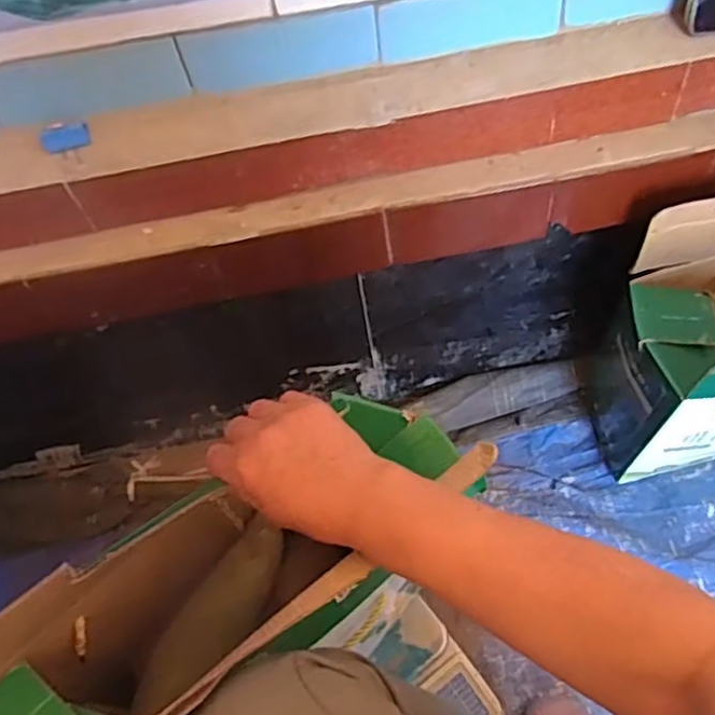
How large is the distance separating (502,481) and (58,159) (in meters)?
0.586

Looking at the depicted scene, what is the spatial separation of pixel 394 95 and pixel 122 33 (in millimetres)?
196

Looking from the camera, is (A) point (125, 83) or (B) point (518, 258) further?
(B) point (518, 258)

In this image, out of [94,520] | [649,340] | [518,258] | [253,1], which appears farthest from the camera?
[94,520]

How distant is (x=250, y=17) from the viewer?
0.560m

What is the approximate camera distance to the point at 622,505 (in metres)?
0.854

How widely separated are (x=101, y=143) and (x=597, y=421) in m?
0.626

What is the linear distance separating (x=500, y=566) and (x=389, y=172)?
0.371 m

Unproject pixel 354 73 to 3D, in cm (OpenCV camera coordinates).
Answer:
(0.2, -21.8, 60.6)

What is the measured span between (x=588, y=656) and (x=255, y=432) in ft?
0.773

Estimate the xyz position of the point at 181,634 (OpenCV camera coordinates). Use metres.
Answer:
(-0.139, 0.227, 0.582)

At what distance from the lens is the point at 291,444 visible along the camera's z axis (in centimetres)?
44.1

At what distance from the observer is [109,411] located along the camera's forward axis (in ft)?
2.936

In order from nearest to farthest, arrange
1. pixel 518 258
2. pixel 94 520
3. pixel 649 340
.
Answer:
pixel 649 340
pixel 518 258
pixel 94 520

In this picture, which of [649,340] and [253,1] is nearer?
[253,1]

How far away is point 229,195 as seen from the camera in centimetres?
60.9

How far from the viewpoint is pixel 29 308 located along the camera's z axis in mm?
670

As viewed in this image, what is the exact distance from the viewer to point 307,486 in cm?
43.2

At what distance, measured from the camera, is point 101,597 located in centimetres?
54.4

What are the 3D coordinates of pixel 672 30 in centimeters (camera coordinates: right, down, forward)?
(25.4, -25.6, 58.8)

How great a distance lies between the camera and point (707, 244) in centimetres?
66.2

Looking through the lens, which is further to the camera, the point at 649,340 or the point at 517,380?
the point at 517,380

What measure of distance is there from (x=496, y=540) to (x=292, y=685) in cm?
14.0
